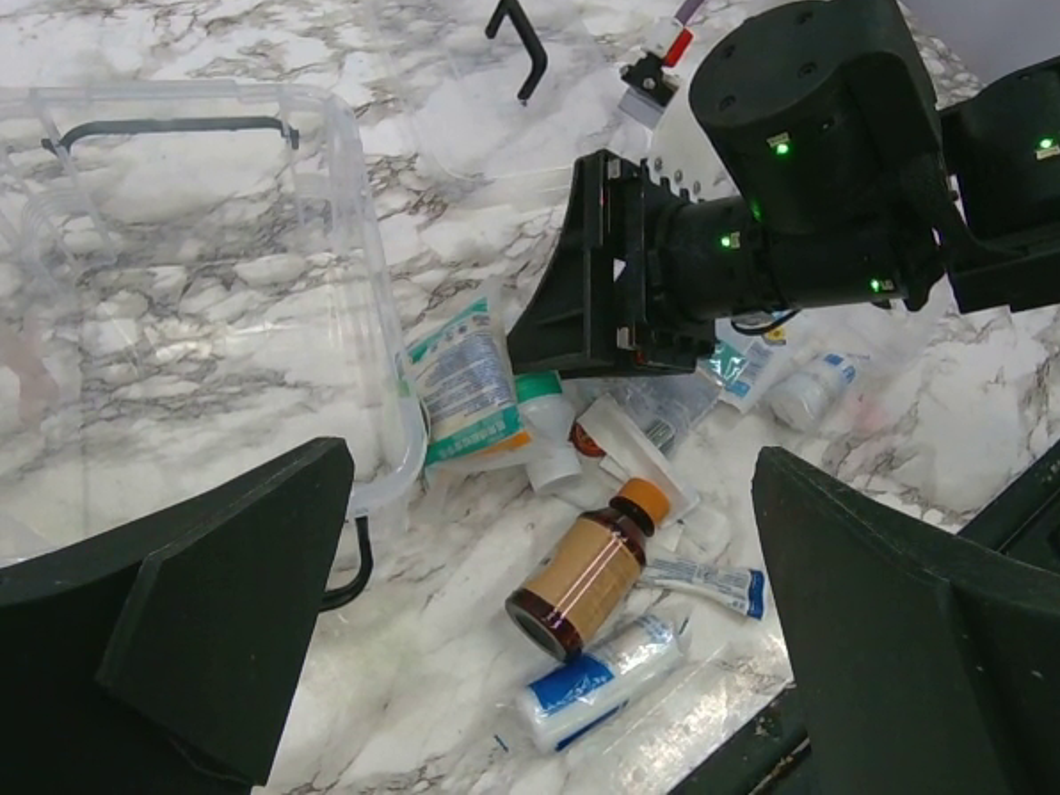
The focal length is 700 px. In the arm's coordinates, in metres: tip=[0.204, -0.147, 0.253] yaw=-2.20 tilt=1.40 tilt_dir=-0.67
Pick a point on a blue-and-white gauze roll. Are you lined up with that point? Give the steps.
Blue-and-white gauze roll: at (596, 680)
Where the gripper would land, going straight down: (452, 641)
Error right in the picture: about 0.068 m
Error up in the picture: about -0.020 m
Picture right, in the arm's axes = (cos(yaw), sin(yaw)) = (cos(-2.20), sin(-2.20)) = (-0.589, -0.808)
Picture up, in the arm's axes = (-sin(yaw), cos(yaw)) = (0.808, -0.589)
Move = error right * picture right + error up * picture up = 0.068 * (-0.589, -0.808) + (-0.020) * (0.808, -0.589) = (-0.056, -0.043) m
Goal = tip + move = (0.204, -0.147) + (-0.056, -0.043) = (0.148, -0.190) m
Distance to move = sqrt((-0.056)^2 + (-0.043)^2) = 0.071 m
Lined up (within 0.02 m)? 0.071 >= 0.02, so no
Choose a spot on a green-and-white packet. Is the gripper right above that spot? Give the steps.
Green-and-white packet: at (463, 379)
Where the gripper would land, going straight down: (452, 641)
Error right in the picture: about -0.011 m
Error up in the picture: about 0.115 m
Picture right, in the arm's axes = (cos(yaw), sin(yaw)) = (cos(-2.20), sin(-2.20)) = (-0.589, -0.808)
Picture up, in the arm's axes = (-sin(yaw), cos(yaw)) = (0.808, -0.589)
Move = error right * picture right + error up * picture up = -0.011 * (-0.589, -0.808) + 0.115 * (0.808, -0.589) = (0.099, -0.059) m
Goal = tip + move = (0.204, -0.147) + (0.099, -0.059) = (0.303, -0.206) m
Distance to move = sqrt(0.099^2 + (-0.059)^2) = 0.115 m
Lined up (within 0.02 m)? 0.115 >= 0.02, so no
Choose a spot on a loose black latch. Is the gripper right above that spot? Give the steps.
Loose black latch: at (536, 56)
Where the gripper would land, going straight down: (452, 641)
Error right in the picture: about 0.020 m
Error up in the picture: about 0.386 m
Picture right, in the arm's axes = (cos(yaw), sin(yaw)) = (cos(-2.20), sin(-2.20)) = (-0.589, -0.808)
Picture up, in the arm's axes = (-sin(yaw), cos(yaw)) = (0.808, -0.589)
Move = error right * picture right + error up * picture up = 0.020 * (-0.589, -0.808) + 0.386 * (0.808, -0.589) = (0.300, -0.244) m
Goal = tip + move = (0.204, -0.147) + (0.300, -0.244) = (0.504, -0.391) m
Distance to move = sqrt(0.300^2 + (-0.244)^2) = 0.387 m
Lined up (within 0.02 m)? 0.387 >= 0.02, so no
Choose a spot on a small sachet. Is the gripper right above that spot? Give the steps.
Small sachet: at (706, 586)
Where the gripper would land, going straight down: (452, 641)
Error right in the picture: about 0.138 m
Error up in the picture: about 0.033 m
Picture right, in the arm's axes = (cos(yaw), sin(yaw)) = (cos(-2.20), sin(-2.20)) = (-0.589, -0.808)
Picture up, in the arm's axes = (-sin(yaw), cos(yaw)) = (0.808, -0.589)
Move = error right * picture right + error up * picture up = 0.138 * (-0.589, -0.808) + 0.033 * (0.808, -0.589) = (-0.055, -0.131) m
Goal = tip + move = (0.204, -0.147) + (-0.055, -0.131) = (0.149, -0.278) m
Distance to move = sqrt((-0.055)^2 + (-0.131)^2) = 0.142 m
Lined up (within 0.02 m)? 0.142 >= 0.02, so no
